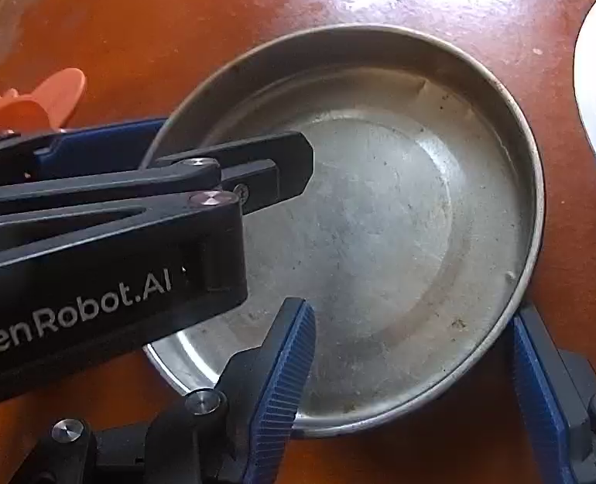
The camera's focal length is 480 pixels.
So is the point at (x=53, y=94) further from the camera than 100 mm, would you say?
Yes

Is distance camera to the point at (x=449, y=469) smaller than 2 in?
No

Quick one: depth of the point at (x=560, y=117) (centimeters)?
Approximately 14.2 cm

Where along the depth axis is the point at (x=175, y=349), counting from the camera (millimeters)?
Approximately 148 mm

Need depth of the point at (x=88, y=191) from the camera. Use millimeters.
Approximately 82 mm

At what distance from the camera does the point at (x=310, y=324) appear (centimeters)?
Approximately 11.9 cm

